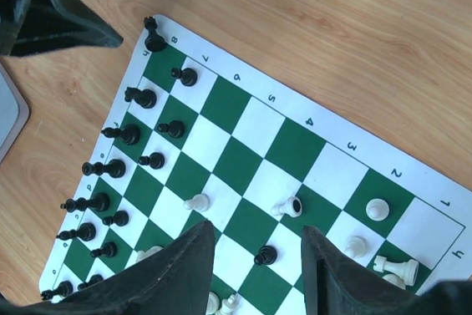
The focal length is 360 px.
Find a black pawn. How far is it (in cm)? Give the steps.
Position in the image: (154, 160)
Endpoints: (137, 160), (164, 160)
Size in the image = 164 - 137 = 27 px
True size ~ 2.4 cm
Depth = focal length * true size / size in the image = 360 * 2.4 / 27 = 32.0 cm
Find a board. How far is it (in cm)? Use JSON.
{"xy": [267, 148], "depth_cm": 28.9}
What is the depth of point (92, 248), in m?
0.372
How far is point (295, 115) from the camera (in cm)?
27.8
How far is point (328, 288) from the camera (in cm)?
8.1
